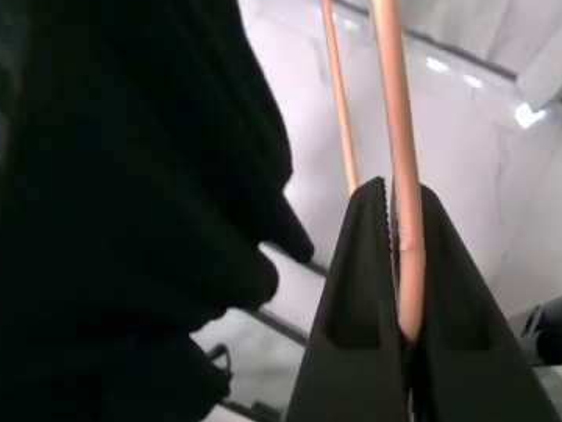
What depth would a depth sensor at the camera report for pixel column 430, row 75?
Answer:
The depth is 46.6 inches.
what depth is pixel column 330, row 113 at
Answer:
About 46.7 inches from the camera.
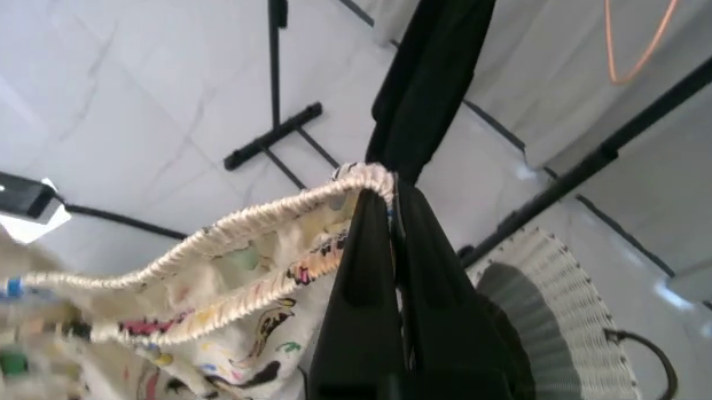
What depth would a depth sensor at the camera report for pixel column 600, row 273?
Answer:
The depth is 50.0 inches.
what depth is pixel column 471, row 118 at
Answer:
About 57.9 inches from the camera.
